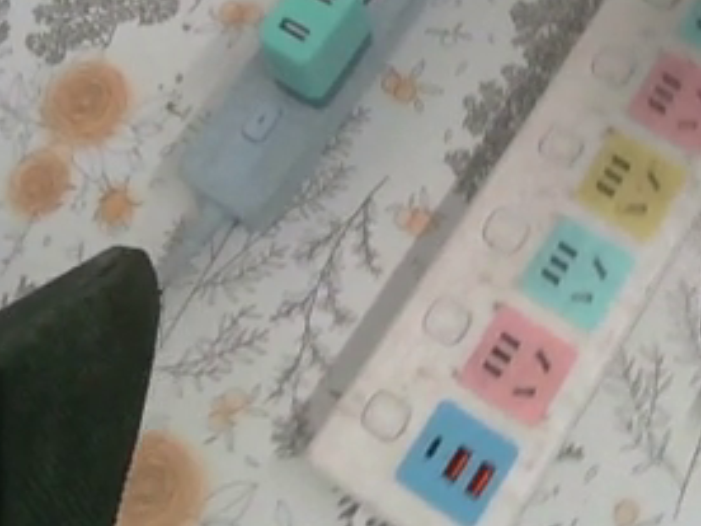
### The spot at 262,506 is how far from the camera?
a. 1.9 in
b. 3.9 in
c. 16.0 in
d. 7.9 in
c

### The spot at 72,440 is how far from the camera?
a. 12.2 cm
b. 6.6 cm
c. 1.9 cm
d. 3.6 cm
a

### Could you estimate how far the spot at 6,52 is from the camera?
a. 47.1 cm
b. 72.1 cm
a

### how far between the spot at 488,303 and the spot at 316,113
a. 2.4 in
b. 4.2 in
b

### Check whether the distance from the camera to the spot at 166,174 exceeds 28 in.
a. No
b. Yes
a

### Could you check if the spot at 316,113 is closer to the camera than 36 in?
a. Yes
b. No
a

